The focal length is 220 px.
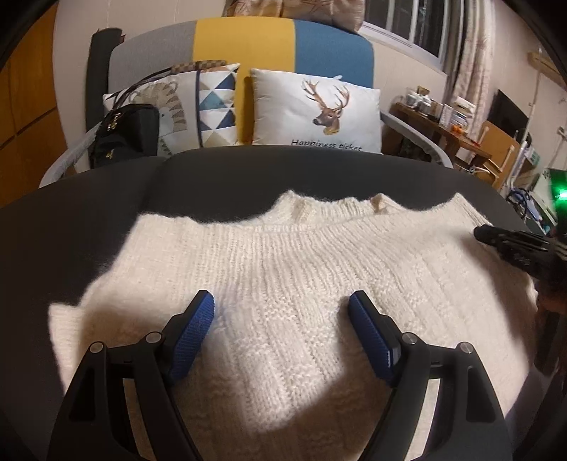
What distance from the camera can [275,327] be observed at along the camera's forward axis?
10.2 centimetres

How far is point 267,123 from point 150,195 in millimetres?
545

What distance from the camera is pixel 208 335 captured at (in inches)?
3.79

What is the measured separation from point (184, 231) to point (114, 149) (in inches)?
24.17

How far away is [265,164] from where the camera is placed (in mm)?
285

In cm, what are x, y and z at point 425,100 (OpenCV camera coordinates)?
(85.5, -79.8, 87.4)

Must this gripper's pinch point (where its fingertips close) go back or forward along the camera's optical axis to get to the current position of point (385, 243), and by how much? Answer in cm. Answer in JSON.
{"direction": "forward", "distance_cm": 3.1}

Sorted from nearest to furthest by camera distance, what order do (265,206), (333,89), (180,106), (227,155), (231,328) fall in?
(231,328)
(265,206)
(227,155)
(180,106)
(333,89)

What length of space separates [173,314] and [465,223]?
320 millimetres

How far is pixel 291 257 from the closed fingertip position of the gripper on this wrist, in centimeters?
2.7

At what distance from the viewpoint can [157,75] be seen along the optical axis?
509 mm

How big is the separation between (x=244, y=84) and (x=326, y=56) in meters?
0.356

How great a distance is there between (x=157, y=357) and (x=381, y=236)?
6.90 inches

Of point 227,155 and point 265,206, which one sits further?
point 227,155

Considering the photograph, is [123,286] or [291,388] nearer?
[291,388]

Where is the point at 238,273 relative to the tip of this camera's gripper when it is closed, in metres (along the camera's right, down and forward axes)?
(-0.025, -0.012, 0.002)

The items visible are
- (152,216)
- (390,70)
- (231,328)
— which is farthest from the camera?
(390,70)

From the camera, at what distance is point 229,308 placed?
11.0 cm

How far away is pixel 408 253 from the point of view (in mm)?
152

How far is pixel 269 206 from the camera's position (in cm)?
22.2

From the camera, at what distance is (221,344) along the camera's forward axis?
0.305 feet

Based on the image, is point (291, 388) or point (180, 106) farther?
point (180, 106)

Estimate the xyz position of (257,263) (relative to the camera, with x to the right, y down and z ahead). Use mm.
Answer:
(-14, 17, 140)

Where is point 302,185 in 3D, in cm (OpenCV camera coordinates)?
(2.7, -6.2, 25.5)

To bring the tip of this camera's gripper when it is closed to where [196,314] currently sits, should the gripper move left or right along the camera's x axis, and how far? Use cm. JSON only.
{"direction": "left", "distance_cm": 3.7}

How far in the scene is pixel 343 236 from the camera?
168 millimetres
